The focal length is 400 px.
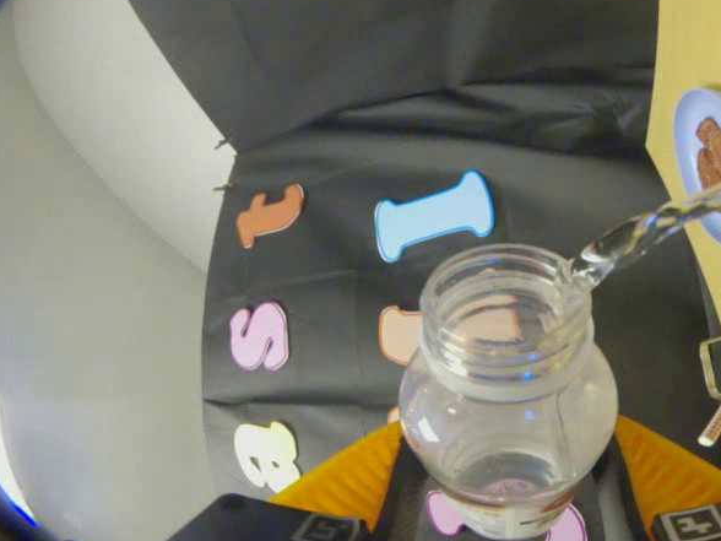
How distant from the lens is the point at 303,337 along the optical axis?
95.3 cm

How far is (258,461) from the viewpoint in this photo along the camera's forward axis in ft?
3.000

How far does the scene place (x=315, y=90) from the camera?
1.193 metres

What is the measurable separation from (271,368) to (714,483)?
3.243 ft

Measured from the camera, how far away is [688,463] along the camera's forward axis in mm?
71

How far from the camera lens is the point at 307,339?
945 millimetres

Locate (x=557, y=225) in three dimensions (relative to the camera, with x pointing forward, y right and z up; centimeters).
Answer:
(72.5, 38.6, 10.6)

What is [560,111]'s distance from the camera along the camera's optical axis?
2.732ft

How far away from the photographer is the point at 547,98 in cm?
86.0

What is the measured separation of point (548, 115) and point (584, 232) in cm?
40.4

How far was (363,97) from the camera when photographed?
1.179m

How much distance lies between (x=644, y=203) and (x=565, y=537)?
752mm

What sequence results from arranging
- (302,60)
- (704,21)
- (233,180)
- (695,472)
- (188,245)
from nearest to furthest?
(695,472), (704,21), (302,60), (233,180), (188,245)

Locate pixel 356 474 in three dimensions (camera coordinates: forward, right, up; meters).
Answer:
(0.105, -0.007, -0.067)

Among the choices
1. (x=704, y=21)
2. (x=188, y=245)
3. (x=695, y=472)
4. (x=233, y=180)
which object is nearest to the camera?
(x=695, y=472)

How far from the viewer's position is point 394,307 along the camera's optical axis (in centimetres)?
85.4

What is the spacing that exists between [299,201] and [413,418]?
1152mm

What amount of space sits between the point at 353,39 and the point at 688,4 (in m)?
0.931

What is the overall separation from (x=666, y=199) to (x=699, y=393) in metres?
0.431

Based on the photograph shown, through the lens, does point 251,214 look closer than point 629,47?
No

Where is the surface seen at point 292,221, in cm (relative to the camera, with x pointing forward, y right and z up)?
(118.2, -20.9, 16.0)

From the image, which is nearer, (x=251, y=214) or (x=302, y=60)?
(x=302, y=60)

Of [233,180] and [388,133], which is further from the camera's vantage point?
[233,180]
